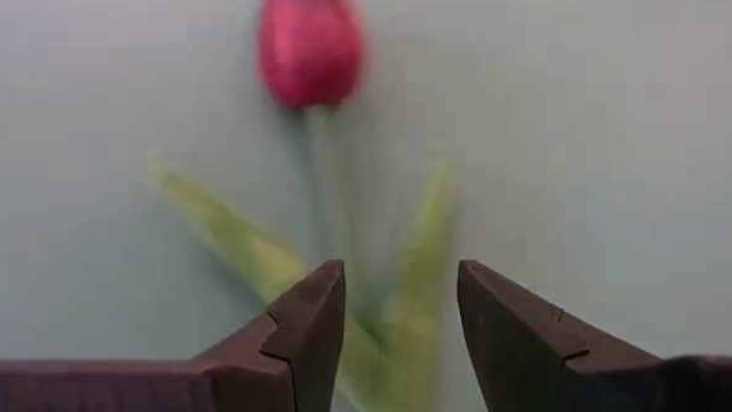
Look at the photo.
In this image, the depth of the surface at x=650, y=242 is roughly 174 mm.
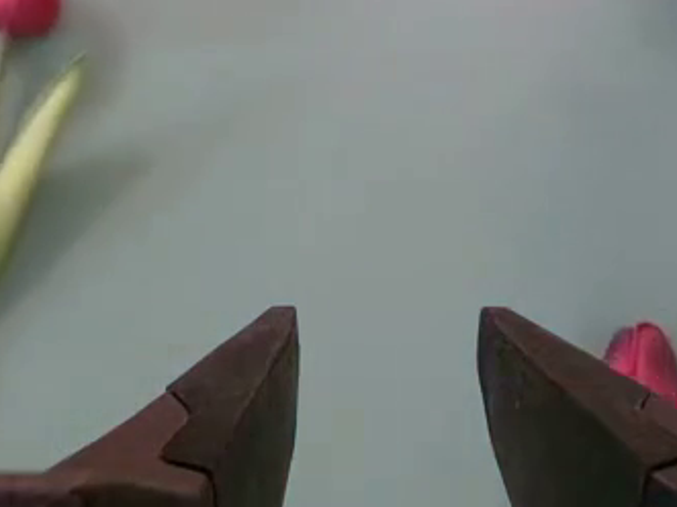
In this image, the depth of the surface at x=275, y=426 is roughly 82 mm.
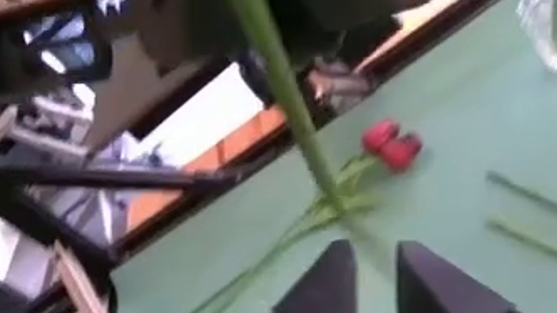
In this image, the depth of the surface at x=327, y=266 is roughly 89 mm.
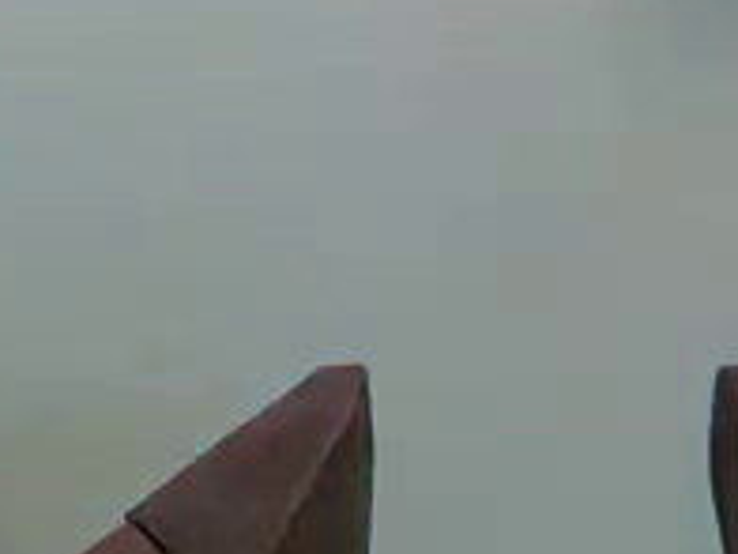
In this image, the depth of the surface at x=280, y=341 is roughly 284 mm.
